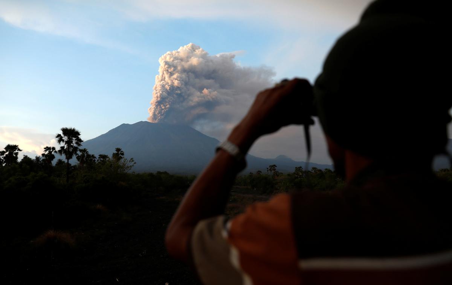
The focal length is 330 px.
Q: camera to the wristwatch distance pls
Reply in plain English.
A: Somewhere near 69.9 cm.
